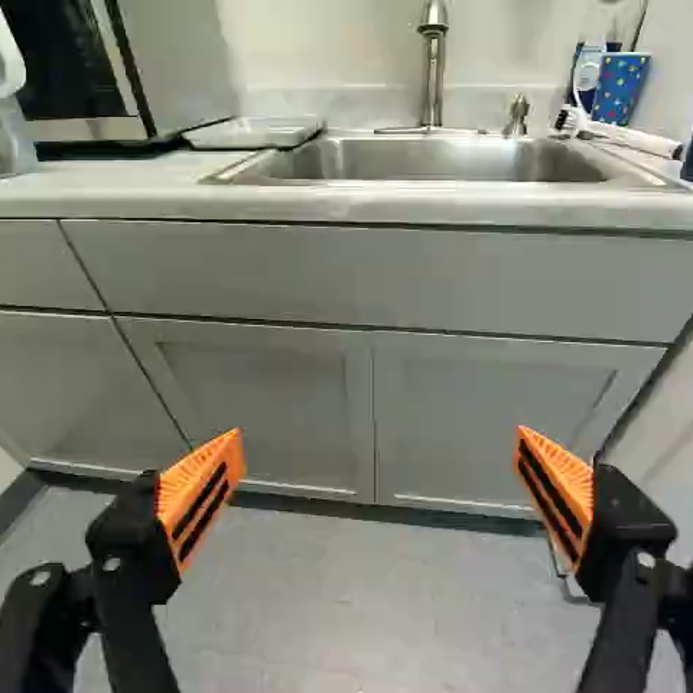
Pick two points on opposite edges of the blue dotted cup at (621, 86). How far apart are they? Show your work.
Real span ≈ 7.8 cm
Edge pixels: (600, 82), (639, 90)
Span in the image = sqrt((639 - 600)^2 + (90 - 82)^2) = 40 px
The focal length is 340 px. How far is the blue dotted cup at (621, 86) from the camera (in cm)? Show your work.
Distance = focal length * real span / span in the image = 340 * 7.8 / 40 = 66.3 cm
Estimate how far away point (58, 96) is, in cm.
54.9
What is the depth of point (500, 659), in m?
0.723
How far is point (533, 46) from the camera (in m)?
0.764
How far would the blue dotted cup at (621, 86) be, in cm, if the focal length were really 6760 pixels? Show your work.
Distance = focal length * real span / span in the image = 6760 * 7.8 / 40 = 1318.2 cm
